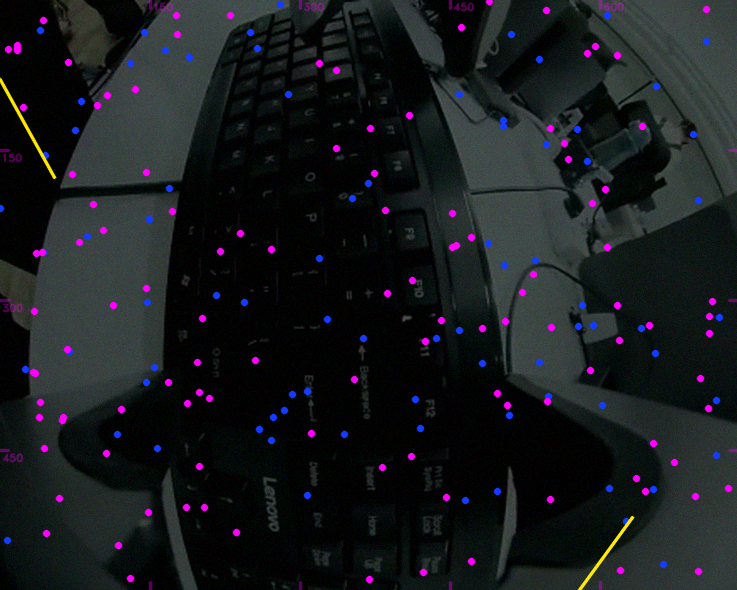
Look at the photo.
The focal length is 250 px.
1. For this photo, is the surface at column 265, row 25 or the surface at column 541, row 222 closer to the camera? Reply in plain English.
Pretty sure it's the surface at column 265, row 25.
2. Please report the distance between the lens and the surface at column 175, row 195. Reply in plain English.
About 12.2cm.
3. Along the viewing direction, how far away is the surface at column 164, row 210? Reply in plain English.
11.9cm from the camera.
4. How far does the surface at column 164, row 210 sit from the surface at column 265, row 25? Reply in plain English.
They're about 15.6cm apart.
